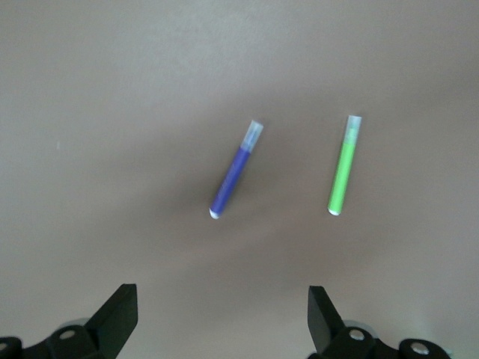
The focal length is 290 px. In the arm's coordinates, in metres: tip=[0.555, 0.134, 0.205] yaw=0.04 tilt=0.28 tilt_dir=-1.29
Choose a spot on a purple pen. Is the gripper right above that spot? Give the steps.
Purple pen: pixel (236, 170)
Spot straight below the gripper: (220, 172)
Offset right in the picture ≈ 0.020 m
Offset up in the picture ≈ 0.003 m
Picture right, in the arm's axes = (cos(yaw), sin(yaw)) = (cos(0.04), sin(0.04)) = (0.999, 0.040)
Picture up, in the arm's axes = (-sin(yaw), cos(yaw)) = (-0.040, 0.999)
Move = offset right × picture right + offset up × picture up = 0.020 × (0.999, 0.040) + 0.003 × (-0.040, 0.999) = (0.020, 0.004) m
Target = tip + move = (0.555, 0.134) + (0.020, 0.004) = (0.575, 0.138) m
Distance to move = √(0.020² + 0.004²) = 0.02040 m
Lined up (within 0.02 m)? 0.02040 ≥ 0.02, so no
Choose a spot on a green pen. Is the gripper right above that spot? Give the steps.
Green pen: pixel (344, 164)
Spot straight below the gripper: (220, 172)
Offset right in the picture ≈ 0.155 m
Offset up in the picture ≈ 0.006 m
Picture right, in the arm's axes = (cos(yaw), sin(yaw)) = (cos(0.04), sin(0.04)) = (0.999, 0.040)
Picture up, in the arm's axes = (-sin(yaw), cos(yaw)) = (-0.040, 0.999)
Move = offset right × picture right + offset up × picture up = 0.155 × (0.999, 0.040) + 0.006 × (-0.040, 0.999) = (0.155, 0.012) m
Target = tip + move = (0.555, 0.134) + (0.155, 0.012) = (0.710, 0.146) m
Distance to move = √(0.155² + 0.012²) = 0.155 m
Lined up (within 0.02 m)? 0.155 ≥ 0.02, so no
